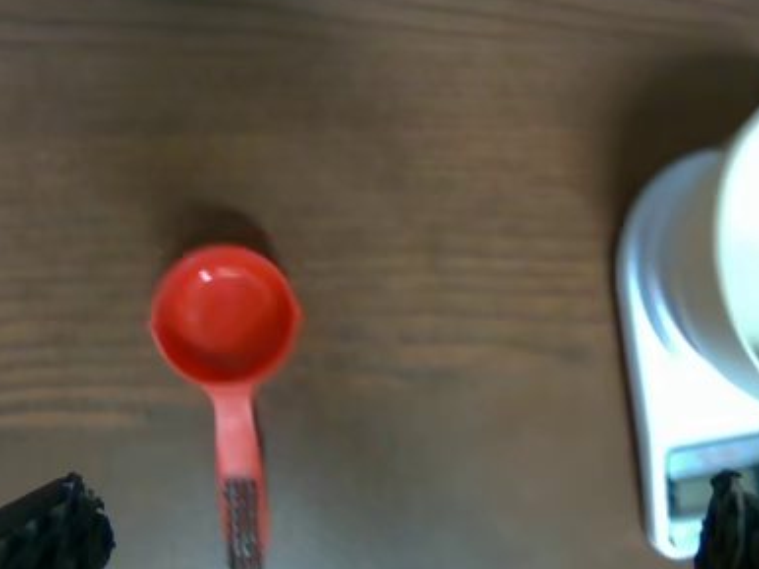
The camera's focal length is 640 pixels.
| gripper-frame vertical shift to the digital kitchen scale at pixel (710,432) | Down by 148 mm |
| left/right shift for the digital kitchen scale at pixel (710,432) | Right by 167 mm |
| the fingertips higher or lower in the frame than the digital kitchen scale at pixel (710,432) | Lower |
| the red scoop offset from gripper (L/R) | Left by 88 mm |
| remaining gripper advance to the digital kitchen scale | 212 mm |
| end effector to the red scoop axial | 204 mm |
